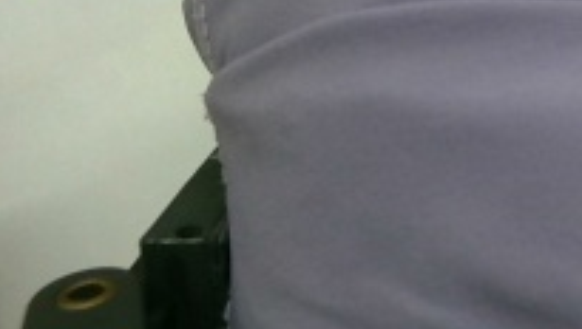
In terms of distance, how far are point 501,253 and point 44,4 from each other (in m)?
0.335

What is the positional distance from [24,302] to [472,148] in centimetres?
23.5

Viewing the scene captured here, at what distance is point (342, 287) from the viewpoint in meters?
0.068

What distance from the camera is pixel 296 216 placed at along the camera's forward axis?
72 millimetres

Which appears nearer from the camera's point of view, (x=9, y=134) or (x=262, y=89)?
(x=262, y=89)

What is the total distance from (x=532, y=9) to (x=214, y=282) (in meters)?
0.052

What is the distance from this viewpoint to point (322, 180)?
0.231 ft

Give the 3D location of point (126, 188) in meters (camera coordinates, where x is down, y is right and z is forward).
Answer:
(0.010, -0.067, 0.280)

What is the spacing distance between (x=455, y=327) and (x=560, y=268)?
12 millimetres

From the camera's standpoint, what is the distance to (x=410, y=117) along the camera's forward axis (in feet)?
0.217

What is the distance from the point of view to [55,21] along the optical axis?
0.338 metres

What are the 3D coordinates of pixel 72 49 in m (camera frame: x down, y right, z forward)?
(-0.057, -0.105, 0.326)

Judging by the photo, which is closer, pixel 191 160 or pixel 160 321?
pixel 160 321

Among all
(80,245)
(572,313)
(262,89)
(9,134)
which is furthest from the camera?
(9,134)

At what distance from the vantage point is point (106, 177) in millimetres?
284

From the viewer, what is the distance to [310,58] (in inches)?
2.89

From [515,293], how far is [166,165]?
9.27 inches

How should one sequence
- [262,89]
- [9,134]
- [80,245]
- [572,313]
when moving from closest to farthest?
[572,313]
[262,89]
[80,245]
[9,134]

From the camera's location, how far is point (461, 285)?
6.2cm

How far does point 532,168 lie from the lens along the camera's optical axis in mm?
61

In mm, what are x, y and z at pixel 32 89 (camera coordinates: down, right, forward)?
(-36, -119, 316)

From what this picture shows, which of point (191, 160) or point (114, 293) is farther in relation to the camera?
point (191, 160)
